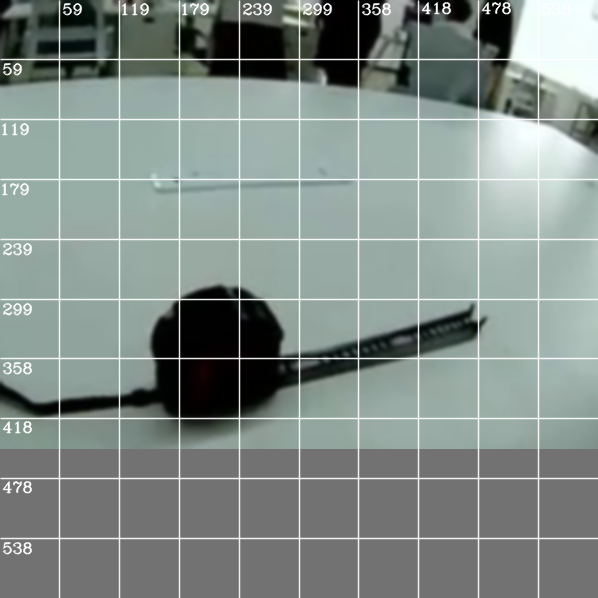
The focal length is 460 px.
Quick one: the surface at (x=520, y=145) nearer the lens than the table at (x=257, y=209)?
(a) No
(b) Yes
(a)
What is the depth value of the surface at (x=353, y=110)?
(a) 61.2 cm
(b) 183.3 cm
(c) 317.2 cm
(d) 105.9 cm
(d)
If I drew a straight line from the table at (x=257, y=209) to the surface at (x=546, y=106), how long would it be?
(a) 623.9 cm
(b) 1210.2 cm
(a)
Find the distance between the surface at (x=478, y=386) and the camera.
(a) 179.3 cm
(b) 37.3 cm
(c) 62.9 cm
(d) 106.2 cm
(b)
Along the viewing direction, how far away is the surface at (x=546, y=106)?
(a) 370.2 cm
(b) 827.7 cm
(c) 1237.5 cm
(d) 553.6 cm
(d)
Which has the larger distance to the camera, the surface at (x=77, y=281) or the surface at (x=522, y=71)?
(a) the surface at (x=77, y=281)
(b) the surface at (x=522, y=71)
(b)
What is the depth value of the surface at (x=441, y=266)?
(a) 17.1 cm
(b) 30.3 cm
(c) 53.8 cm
(c)
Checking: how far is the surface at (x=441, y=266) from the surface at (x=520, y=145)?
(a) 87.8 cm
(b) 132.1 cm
(a)
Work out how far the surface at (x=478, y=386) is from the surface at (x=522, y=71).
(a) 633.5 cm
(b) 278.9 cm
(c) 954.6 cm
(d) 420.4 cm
(a)
